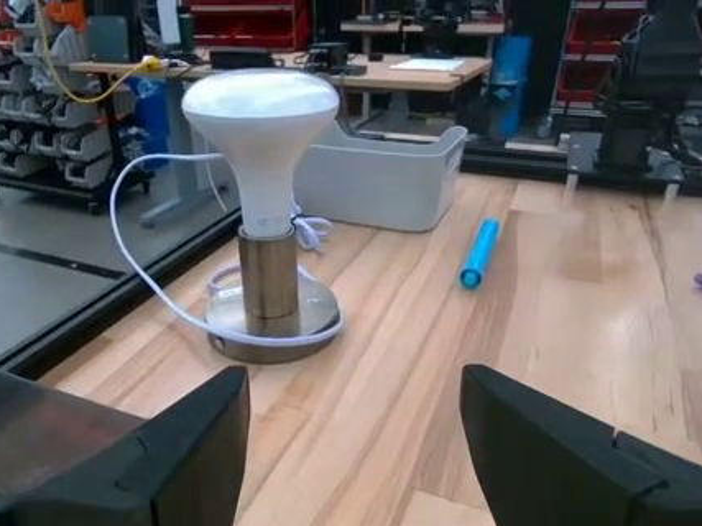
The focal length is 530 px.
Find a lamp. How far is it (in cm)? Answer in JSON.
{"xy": [258, 112], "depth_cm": 29.0}
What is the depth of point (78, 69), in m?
2.633
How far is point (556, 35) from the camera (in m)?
3.589
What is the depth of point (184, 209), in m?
3.051
